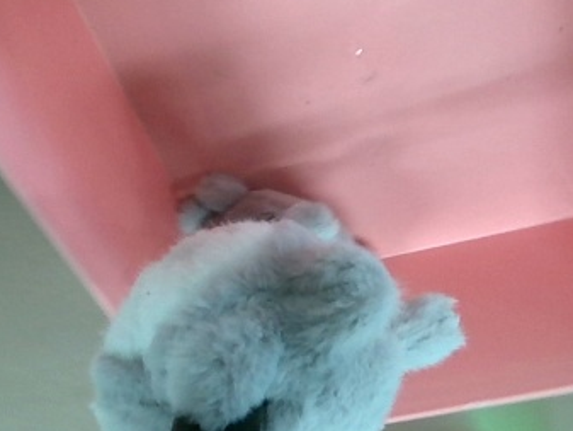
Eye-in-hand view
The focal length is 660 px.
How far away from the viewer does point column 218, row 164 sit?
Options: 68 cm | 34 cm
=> 34 cm
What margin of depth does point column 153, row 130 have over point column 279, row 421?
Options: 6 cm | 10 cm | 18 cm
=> 18 cm
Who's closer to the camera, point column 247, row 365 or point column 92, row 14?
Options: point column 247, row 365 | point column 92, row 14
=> point column 247, row 365
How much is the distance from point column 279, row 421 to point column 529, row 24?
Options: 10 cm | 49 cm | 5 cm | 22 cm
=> 22 cm
